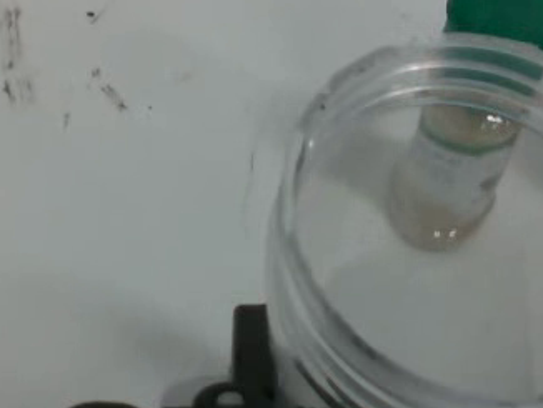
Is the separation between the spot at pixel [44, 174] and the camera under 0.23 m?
No.

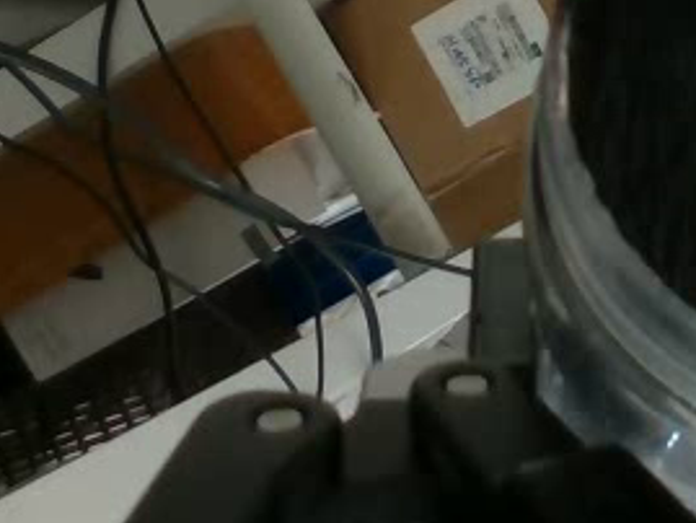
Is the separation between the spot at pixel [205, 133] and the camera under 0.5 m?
No.

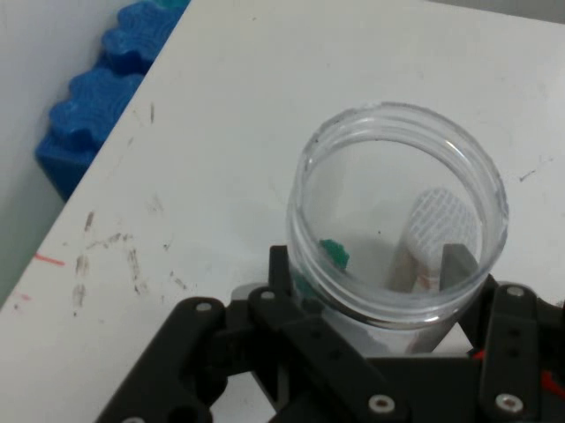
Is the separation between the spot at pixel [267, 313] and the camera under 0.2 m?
Yes.

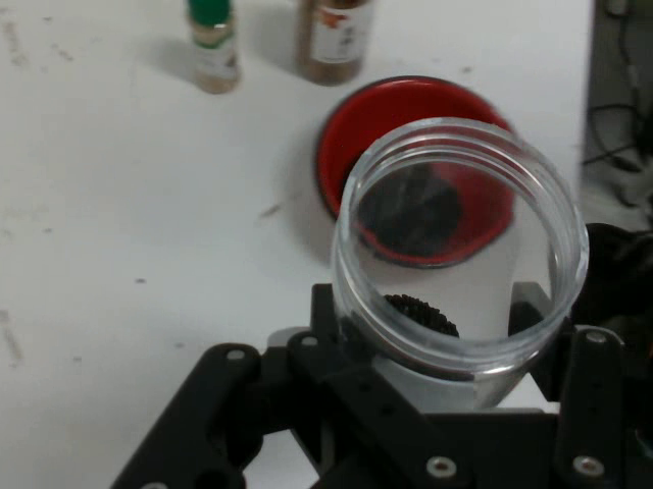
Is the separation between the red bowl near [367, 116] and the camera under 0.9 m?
Yes.

